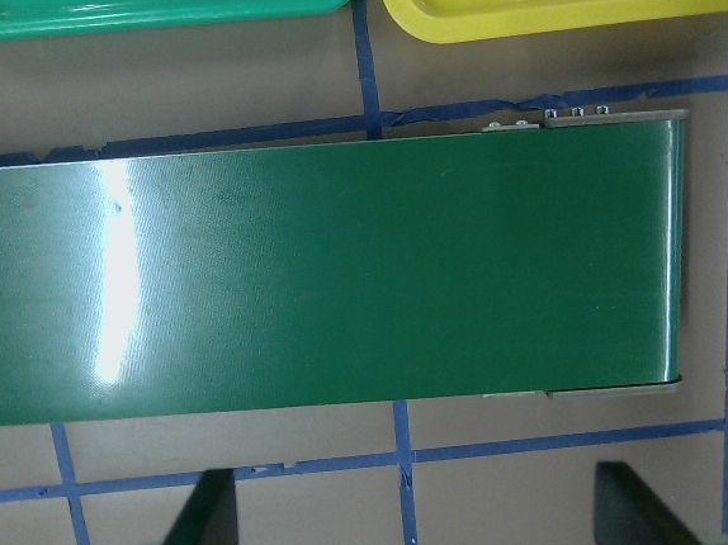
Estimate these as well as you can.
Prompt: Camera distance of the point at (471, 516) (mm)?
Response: 438 millimetres from the camera.

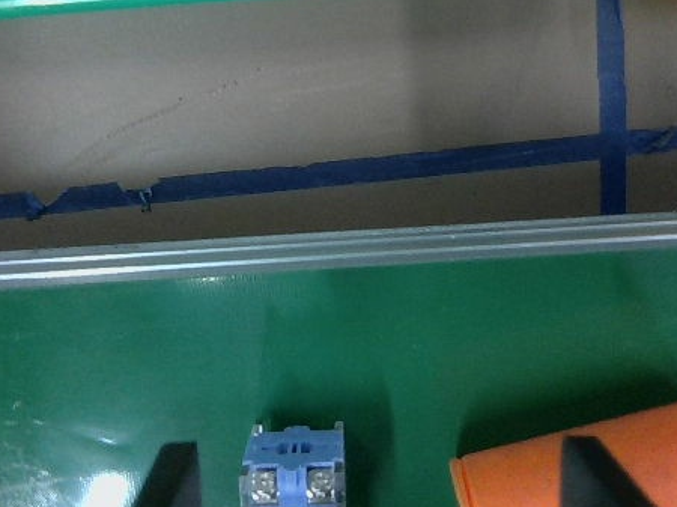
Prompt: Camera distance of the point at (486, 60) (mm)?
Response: 253 millimetres from the camera.

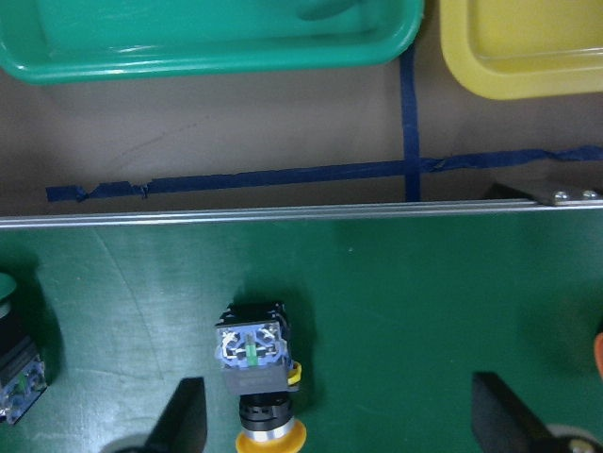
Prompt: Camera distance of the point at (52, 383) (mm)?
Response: 256 millimetres from the camera.

